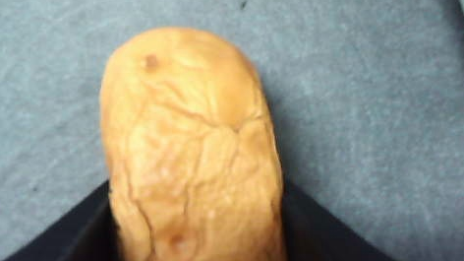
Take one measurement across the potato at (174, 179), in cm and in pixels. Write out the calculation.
Real size ≈ 4.1 cm
Opposite edges: (110, 184), (281, 171)
Size in the image = √((281 − 110)² + (184 − 171)²) = 171 px
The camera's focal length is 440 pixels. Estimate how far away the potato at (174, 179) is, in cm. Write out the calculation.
Distance from the camera = focal length × real size / size in the image = 440 × 4.1 / 171 = 10.5 cm
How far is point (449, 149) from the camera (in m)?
0.155
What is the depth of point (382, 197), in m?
0.151
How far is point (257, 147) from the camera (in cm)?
10.5
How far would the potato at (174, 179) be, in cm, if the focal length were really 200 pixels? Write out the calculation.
Distance from the camera = focal length × real size / size in the image = 200 × 4.1 / 171 = 4.8 cm
